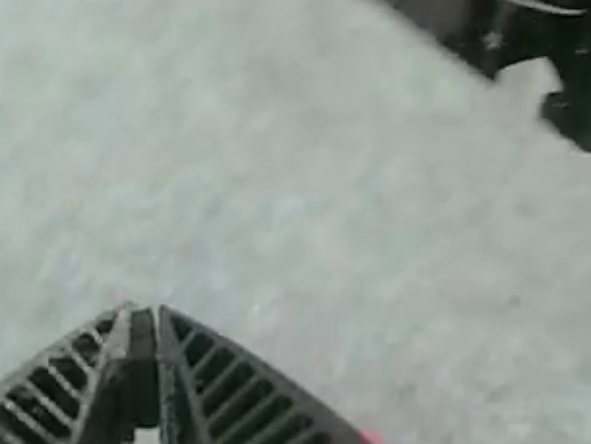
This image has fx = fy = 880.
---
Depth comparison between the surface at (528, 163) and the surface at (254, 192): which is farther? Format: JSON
{"result": "surface at (528, 163)"}

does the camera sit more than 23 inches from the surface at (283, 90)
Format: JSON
{"result": false}

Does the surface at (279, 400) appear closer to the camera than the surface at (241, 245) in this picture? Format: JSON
{"result": true}

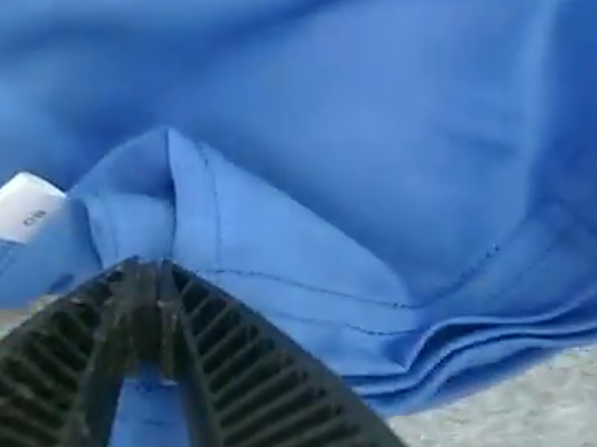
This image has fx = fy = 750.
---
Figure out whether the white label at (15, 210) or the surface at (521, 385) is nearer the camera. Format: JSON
{"result": "white label at (15, 210)"}

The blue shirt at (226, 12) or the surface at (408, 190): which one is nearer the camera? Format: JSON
{"result": "blue shirt at (226, 12)"}

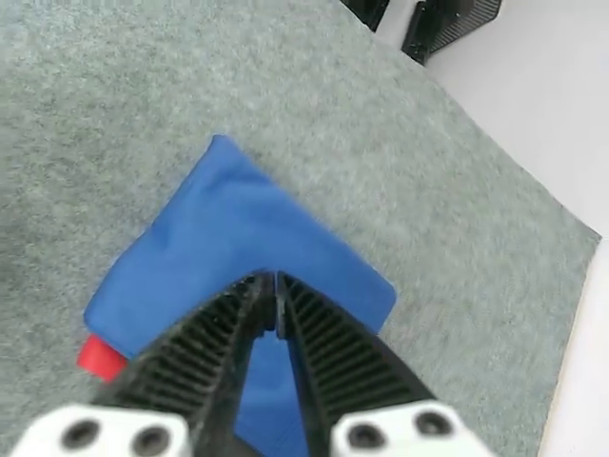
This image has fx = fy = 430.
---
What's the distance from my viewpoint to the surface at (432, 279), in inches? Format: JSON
{"result_in": 16.0}

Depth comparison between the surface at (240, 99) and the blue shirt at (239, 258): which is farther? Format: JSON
{"result": "surface at (240, 99)"}

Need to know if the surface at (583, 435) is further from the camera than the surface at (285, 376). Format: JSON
{"result": true}

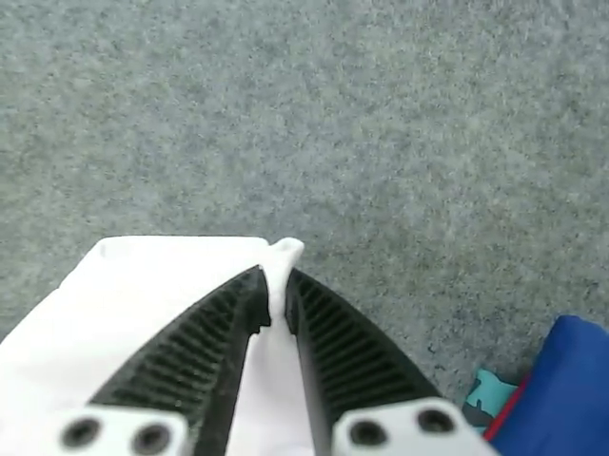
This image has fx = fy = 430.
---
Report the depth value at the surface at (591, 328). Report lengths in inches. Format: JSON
{"result_in": 5.5}

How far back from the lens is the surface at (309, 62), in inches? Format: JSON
{"result_in": 7.1}

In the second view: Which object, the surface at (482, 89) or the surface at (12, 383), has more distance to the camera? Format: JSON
{"result": "surface at (482, 89)"}

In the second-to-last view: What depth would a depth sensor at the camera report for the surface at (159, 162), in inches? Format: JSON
{"result_in": 12.1}

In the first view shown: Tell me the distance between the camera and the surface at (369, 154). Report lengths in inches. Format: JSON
{"result_in": 15.3}

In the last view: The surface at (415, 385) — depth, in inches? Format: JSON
{"result_in": 3.3}

